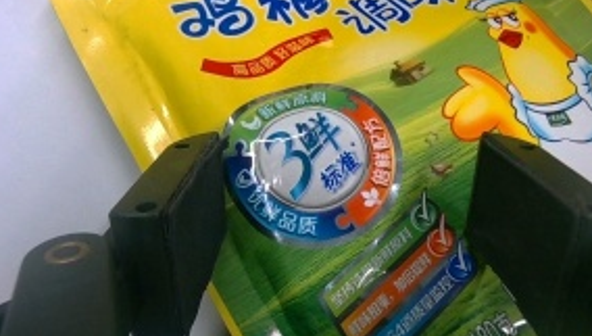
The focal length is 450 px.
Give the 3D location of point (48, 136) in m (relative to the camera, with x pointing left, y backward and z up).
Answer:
(0.063, -0.119, 0.008)

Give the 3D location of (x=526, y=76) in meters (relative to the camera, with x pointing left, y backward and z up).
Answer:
(-0.064, -0.122, 0.025)

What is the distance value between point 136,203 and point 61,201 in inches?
2.13

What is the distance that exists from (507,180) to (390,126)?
0.04m

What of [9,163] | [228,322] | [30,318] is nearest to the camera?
[30,318]

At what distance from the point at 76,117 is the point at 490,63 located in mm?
113

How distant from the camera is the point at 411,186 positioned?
0.11 meters

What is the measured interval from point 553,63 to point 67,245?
128 millimetres

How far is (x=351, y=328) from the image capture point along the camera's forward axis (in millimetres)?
93

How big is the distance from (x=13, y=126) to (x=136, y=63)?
36 mm

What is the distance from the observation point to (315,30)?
130 mm

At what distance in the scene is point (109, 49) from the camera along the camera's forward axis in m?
0.12

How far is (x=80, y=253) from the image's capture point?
6.8cm

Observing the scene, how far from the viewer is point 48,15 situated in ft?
0.43

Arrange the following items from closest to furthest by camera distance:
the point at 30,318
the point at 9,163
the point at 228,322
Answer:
the point at 30,318, the point at 228,322, the point at 9,163

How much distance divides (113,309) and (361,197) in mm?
61

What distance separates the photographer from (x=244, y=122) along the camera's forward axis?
111mm

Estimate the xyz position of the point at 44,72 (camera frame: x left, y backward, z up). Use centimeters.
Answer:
(6.7, -12.6, 2.6)

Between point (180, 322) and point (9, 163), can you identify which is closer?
point (180, 322)

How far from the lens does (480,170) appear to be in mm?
91

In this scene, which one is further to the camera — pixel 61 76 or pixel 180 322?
pixel 61 76

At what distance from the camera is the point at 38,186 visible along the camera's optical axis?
0.375 ft

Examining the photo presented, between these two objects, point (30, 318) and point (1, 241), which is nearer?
point (30, 318)
